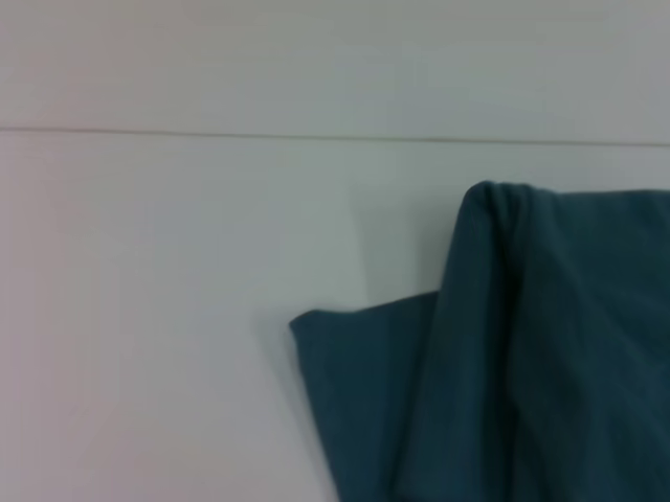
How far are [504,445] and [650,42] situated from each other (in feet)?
1.02

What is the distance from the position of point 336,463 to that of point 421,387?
1.64 inches

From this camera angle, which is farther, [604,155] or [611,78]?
[611,78]

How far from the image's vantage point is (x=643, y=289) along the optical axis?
0.28m

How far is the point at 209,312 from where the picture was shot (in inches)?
9.52

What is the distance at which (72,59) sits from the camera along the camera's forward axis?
0.31 metres

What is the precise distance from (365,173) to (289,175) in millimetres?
37

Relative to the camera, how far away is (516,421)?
229mm

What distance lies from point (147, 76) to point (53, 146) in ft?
0.20

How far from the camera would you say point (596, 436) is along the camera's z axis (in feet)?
0.75

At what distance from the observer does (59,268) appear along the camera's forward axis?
242 mm

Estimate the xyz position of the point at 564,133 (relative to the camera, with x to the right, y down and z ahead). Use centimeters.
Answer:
(12.6, -6.5, 34.2)

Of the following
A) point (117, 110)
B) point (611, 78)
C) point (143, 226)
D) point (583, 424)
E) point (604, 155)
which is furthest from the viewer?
point (611, 78)

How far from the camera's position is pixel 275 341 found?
0.24 meters

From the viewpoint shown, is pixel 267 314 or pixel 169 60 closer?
pixel 267 314

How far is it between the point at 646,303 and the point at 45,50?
0.979 ft

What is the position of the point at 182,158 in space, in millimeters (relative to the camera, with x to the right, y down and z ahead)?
(-65, -43, 285)

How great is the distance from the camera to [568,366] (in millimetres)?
243

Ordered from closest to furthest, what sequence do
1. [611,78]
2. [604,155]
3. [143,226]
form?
[143,226] → [604,155] → [611,78]

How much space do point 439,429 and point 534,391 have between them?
40 mm

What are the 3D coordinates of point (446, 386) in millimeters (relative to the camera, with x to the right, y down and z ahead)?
(42, 47, 230)

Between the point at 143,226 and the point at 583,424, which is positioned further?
the point at 143,226

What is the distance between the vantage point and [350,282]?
26.1 centimetres
